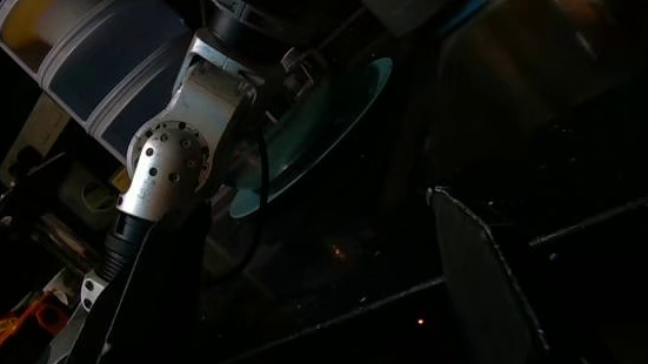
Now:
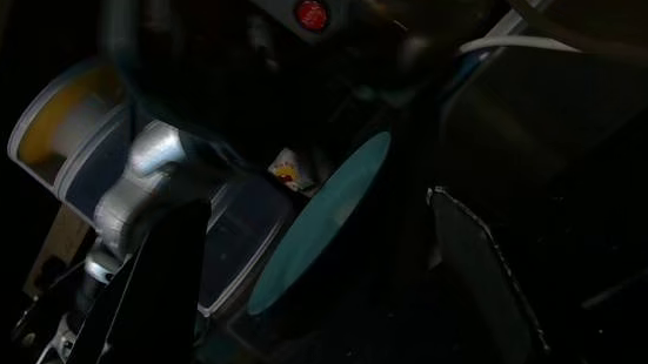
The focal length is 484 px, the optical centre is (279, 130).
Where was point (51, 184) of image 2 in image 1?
[34, 72]
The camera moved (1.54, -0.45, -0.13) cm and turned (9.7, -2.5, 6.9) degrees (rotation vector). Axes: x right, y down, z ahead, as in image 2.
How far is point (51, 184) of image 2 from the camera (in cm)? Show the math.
Match in image 1: (34, 72)
Lens distortion: small
With the camera's turn undone = (34, 72) rotated by (-9.7, 2.5, -6.9) degrees = (60, 182)
Disparity in x = 60 − 51 = 9 px, too small to triangulate
Depth ≈ 73.4 cm
